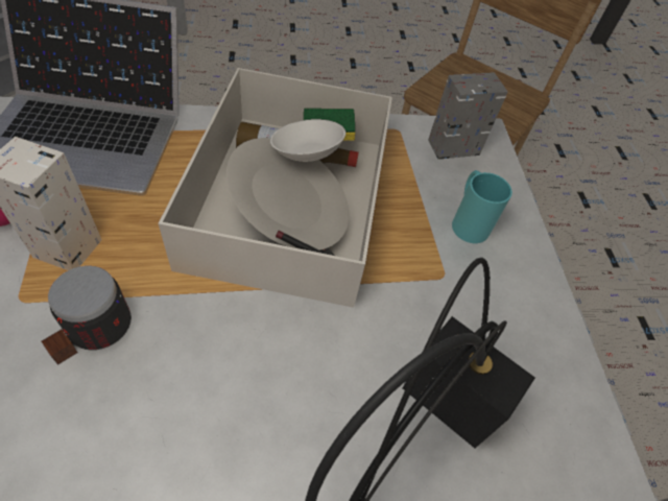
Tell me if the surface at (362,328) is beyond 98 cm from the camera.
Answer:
no
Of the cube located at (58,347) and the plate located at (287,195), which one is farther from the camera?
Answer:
plate
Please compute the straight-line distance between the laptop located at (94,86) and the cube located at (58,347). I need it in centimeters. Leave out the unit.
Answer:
56
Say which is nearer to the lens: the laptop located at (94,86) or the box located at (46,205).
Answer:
box
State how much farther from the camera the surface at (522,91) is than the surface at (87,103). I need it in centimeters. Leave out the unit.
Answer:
91
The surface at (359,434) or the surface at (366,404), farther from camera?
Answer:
surface at (359,434)
